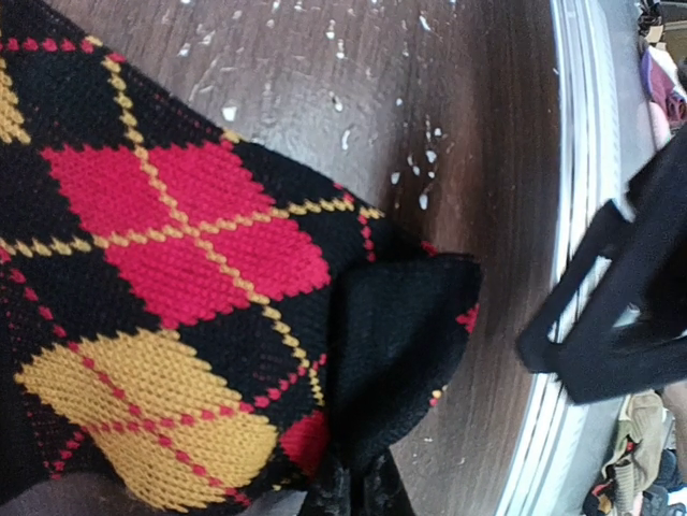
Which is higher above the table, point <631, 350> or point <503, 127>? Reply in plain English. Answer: Point <631, 350> is higher.
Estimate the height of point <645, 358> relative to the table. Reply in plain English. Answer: It's 6.5 cm up.
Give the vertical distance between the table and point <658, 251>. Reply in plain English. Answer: Its height is 6.5 cm.
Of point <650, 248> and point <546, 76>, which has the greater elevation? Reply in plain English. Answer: Point <650, 248> is higher.
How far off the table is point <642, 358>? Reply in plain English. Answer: Its height is 6.5 cm.
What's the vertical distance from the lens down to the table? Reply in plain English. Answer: It's 7.5 cm up.
